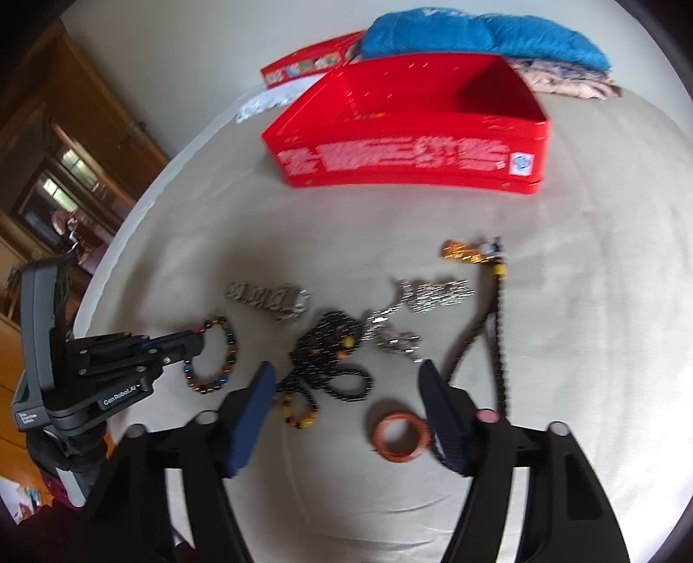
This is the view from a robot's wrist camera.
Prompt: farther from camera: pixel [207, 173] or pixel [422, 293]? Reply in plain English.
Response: Pixel [207, 173] lies farther out.

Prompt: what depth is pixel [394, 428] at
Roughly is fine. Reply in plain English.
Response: About 129 mm from the camera.

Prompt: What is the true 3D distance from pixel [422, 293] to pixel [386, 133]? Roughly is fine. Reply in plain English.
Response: It comes to 123 mm.

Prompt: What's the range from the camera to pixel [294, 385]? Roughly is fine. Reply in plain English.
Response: I'd say 158 mm.

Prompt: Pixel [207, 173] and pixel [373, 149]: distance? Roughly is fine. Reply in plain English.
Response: Best guess: 349 mm.

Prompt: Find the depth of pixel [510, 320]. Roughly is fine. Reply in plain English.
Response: It's roughly 135 mm from the lens.

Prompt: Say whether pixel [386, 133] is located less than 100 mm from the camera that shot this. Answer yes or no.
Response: no

